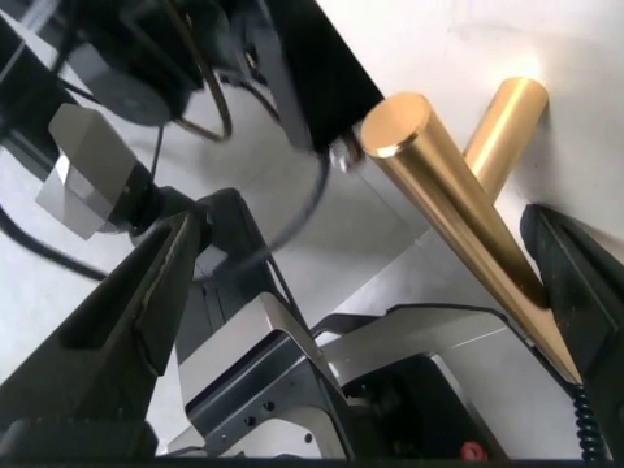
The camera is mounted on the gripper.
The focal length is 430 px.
depth from camera for the spot at pixel <524, 425>
[mm] A rough figure will do. ~535mm
Can you estimate how far the spot at pixel <352, 388> is from the spot at pixel <290, 193> in mm? A rough figure will do. ~337mm
The spot at pixel <233, 168> is how far from the camera in mm? A rough figure will do. ~684mm
Report the depth value at the spot at pixel <290, 193>. [mm] A rough figure will do. ~746mm
I'd like to know which is nearer the camera: the spot at pixel <356, 345> or the spot at pixel <524, 441>. the spot at pixel <524, 441>
What depth does the camera see the spot at pixel <352, 388> at in mm? A rough figure will do. ~614mm
